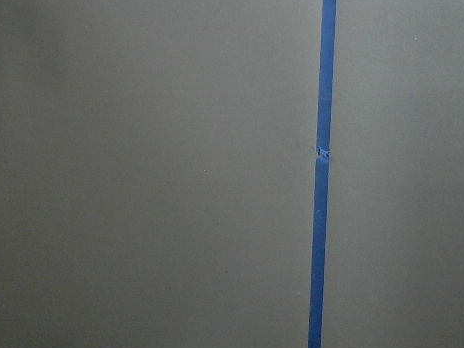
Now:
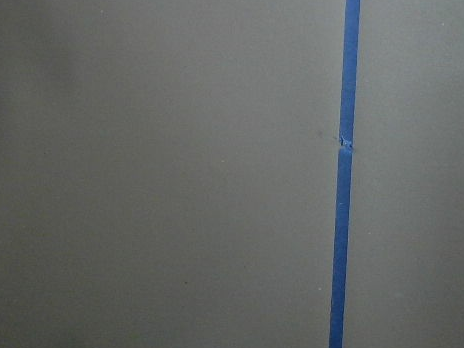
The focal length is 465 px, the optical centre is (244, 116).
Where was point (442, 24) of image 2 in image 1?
[414, 38]
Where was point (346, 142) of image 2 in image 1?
[323, 152]
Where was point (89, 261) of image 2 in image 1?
[75, 267]
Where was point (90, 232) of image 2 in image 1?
[76, 239]
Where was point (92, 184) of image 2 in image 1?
[78, 192]
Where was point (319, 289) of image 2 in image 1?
[298, 293]
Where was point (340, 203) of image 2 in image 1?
[317, 210]
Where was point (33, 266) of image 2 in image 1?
[21, 271]
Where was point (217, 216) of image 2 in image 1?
[199, 223]
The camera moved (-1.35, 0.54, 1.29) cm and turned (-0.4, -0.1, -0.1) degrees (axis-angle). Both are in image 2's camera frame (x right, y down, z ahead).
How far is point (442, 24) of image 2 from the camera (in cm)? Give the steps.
Same point in image 1: (414, 38)
Lens distortion: small
Corrected for the turn = (414, 38) rotated by (0.4, 0.1, 0.1) degrees = (415, 35)
Parallax in x = 415 - 442 = -27 px
Pixels from centre = 415 - 244 = 171 px
Depth = (focal length · move right - pixels from centre · move ahead) / parallax = (465 · (-1.35) - 171 · 1.29) / (-27) = (-627.75 - 220.59) / (-27) = -848.34 / (-27) = 31.4 cm
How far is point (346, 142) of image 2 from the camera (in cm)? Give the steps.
Same point in image 1: (323, 152)
Lens distortion: small
Corrected for the turn = (323, 152) rotated by (0.4, 0.1, 0.1) degrees = (324, 149)
Parallax in x = 324 - 346 = -22 px
Pixels from centre = 324 - 244 = 80 px
Depth = (focal length · move right - pixels from centre · move ahead) / parallax = (465 · (-1.35) - 80 · 1.29) / (-22) = (-627.75 - 103.2) / (-22) = -730.95 / (-22) = 33.2 cm
